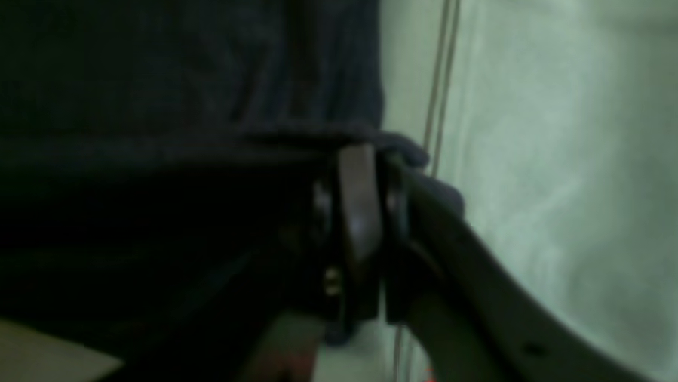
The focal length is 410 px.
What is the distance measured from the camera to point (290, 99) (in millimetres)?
206

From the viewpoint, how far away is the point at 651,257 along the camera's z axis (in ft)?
0.709

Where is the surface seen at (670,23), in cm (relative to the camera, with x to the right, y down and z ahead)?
(18.4, -9.3, 21.6)

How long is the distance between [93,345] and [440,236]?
18.7cm

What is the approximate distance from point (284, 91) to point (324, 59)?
0.99 inches

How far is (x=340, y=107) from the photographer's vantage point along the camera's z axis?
20.8cm

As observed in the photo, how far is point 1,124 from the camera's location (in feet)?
0.651

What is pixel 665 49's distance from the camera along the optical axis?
0.708ft

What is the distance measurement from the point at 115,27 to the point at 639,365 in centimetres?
32.5

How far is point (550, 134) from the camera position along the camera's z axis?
8.57 inches

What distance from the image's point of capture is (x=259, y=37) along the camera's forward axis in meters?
0.206

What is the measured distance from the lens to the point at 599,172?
8.60 inches

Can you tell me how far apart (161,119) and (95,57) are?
0.130ft

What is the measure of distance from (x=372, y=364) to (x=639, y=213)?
17.1 cm

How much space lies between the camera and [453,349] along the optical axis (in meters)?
0.071

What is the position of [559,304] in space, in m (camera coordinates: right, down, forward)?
(0.124, 0.064, 0.219)

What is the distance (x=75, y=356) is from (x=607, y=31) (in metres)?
0.315

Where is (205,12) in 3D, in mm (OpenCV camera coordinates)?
(-62, -84, 205)
